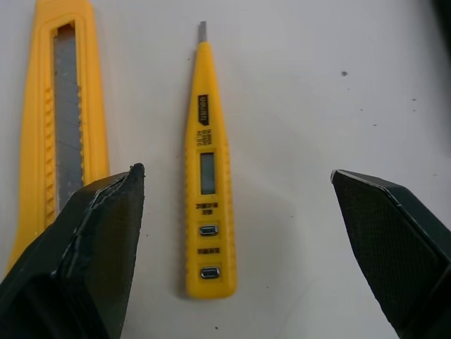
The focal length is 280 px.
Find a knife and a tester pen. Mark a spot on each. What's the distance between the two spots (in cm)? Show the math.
Knife: at (63, 135), depth ≈ 11.8 cm
Tester pen: at (206, 177), depth ≈ 11.1 cm
Offset in the image plane ≈ 6.5 cm
Depth offset = 11.8 − 11.1 = 0.7 cm
Straight-line distance = √(offset in the image plane² + depth offset²) = √(6.5² + 0.7²) = 6.5 cm
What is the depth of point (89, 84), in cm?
12.6
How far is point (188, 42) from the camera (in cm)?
14.0
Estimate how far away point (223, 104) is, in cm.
12.9
